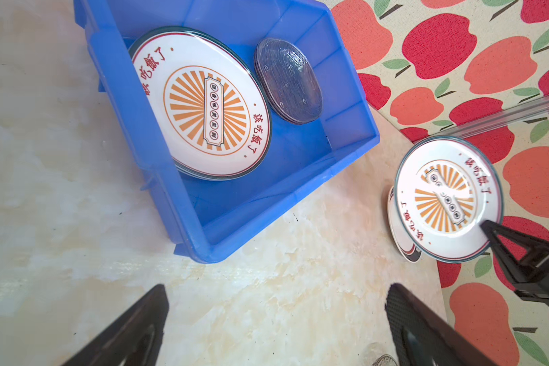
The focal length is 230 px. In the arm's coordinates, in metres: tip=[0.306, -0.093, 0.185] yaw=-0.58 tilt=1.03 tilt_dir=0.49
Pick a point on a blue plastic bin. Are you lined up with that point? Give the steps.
Blue plastic bin: pixel (127, 0)
Spot straight below the gripper: (162, 278)
Offset right in the picture ≈ -0.085 m
Offset up in the picture ≈ 0.225 m
Picture right, in the arm's axes = (cos(yaw), sin(yaw)) = (cos(-0.58), sin(-0.58)) = (0.836, -0.548)
Picture up, in the arm's axes = (-sin(yaw), cos(yaw)) = (0.548, 0.836)
Move = offset right × picture right + offset up × picture up = -0.085 × (0.836, -0.548) + 0.225 × (0.548, 0.836) = (0.052, 0.235) m
Target = tip + move = (0.306, -0.093) + (0.052, 0.235) = (0.358, 0.142) m
Length of the move = √(0.052² + 0.235²) = 0.241 m
Lined up (within 0.02 m)? 0.241 ≥ 0.02, so no
